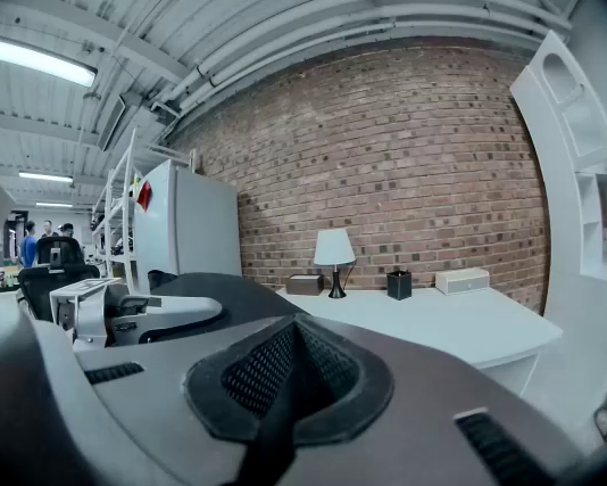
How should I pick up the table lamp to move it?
Unplug it if needed, then grip it by its dark base or stem rather than the shade.
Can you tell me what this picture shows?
It's a wide-angle view of an indoor workspace with a white desk against a brick wall, a tall pale cabinet or fridge, shelving, and a few people in the background, with dark equipment filling the foreground.
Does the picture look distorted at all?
Yes, it has a strong fisheye curve.
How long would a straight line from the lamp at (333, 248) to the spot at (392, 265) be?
around 38.4 cm
